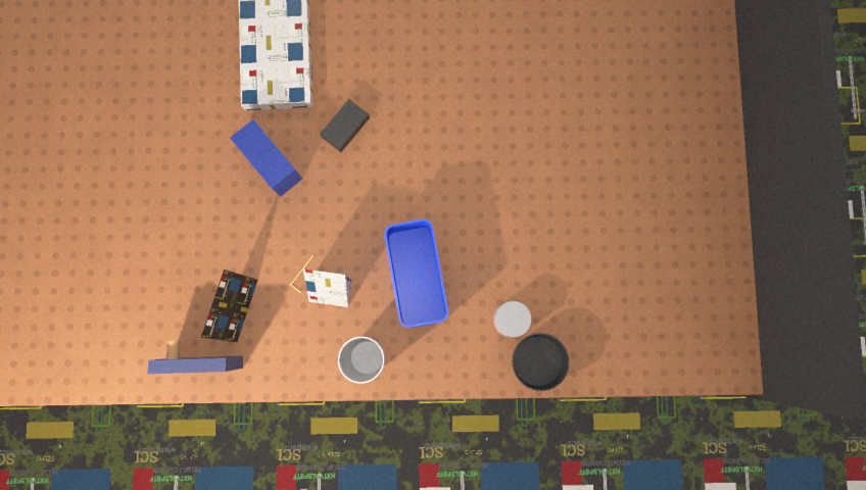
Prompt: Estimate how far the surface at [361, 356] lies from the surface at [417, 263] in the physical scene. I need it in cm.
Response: 19.0

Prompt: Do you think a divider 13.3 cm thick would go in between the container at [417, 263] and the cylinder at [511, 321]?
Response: no

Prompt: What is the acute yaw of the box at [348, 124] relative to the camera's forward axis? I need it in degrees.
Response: 36

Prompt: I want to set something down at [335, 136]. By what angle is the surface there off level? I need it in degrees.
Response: 1

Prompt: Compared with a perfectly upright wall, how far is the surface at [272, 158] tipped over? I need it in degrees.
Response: 90

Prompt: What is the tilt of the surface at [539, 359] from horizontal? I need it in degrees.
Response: 0

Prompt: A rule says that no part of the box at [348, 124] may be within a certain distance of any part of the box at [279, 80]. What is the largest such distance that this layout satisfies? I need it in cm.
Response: 4.8

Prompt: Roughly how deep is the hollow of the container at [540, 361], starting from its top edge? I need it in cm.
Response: 3.3

